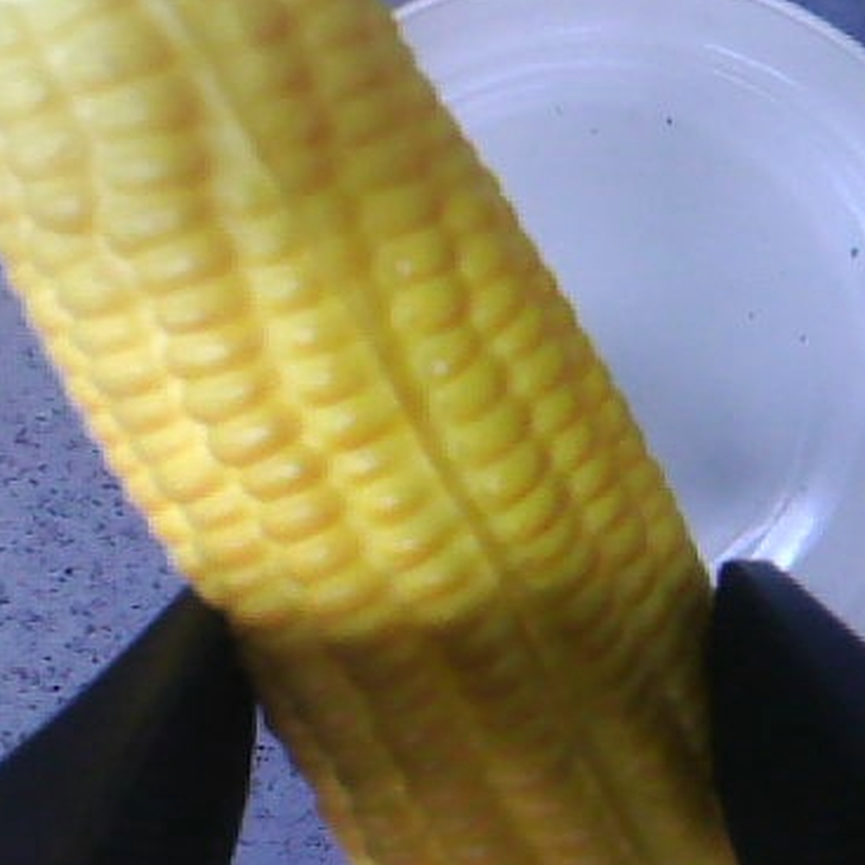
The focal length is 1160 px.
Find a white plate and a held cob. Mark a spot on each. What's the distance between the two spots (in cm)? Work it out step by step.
White plate: pixel (814, 312), depth ≈ 28.4 cm
Held cob: pixel (295, 312), depth ≈ 9.1 cm
Difference in the image plane ≈ 9.5 cm
Depth difference = 28.4 − 9.1 = 19.3 cm
Straight-line distance = √(difference in the image plane² + depth difference²) = √(9.5² + 19.3²) = 21.5 cm
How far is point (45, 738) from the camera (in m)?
0.09
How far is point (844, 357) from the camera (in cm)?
28.2
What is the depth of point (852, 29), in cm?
29.8
